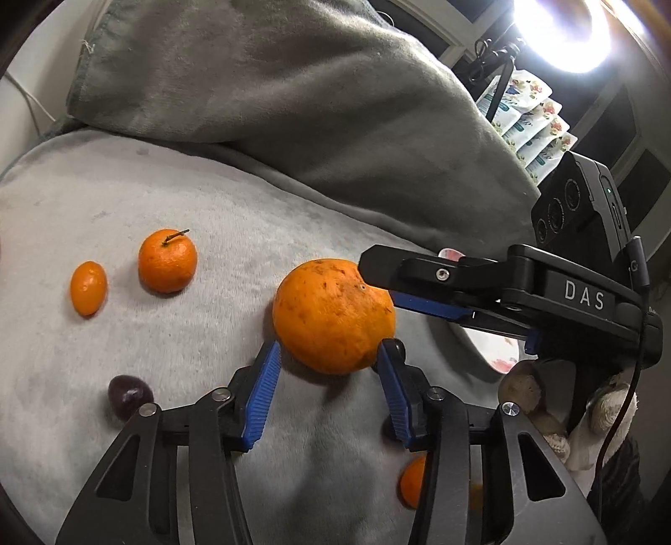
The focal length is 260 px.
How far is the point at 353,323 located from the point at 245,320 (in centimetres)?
6.8

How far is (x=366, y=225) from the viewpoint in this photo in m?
0.294

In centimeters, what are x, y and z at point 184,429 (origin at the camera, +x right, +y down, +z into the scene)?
(-4.7, 4.9, 6.3)

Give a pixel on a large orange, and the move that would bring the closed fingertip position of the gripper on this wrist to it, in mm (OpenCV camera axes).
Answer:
(334, 315), offset (2, -17, -8)

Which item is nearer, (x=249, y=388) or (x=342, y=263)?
(x=249, y=388)

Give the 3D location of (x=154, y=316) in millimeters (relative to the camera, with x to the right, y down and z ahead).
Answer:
(-98, 21, 119)

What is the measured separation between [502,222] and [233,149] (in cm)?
38.2

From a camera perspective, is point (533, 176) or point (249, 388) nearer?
point (249, 388)

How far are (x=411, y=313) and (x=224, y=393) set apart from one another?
0.199 meters

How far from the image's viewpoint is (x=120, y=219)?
0.132 meters

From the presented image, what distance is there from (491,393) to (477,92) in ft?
1.478

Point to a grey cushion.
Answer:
(273,92)

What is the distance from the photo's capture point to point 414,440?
0.065m

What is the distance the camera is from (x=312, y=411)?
0.135 m

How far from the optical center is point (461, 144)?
0.227 metres

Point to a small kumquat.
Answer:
(88, 287)

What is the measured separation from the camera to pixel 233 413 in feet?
0.240

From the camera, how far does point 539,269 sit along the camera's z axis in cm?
6.2

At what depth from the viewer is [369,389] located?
0.540ft

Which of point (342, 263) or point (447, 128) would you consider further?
point (447, 128)

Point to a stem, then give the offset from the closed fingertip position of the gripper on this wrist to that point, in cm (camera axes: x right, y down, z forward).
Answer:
(167, 240), offset (-8.8, -5.5, -1.3)
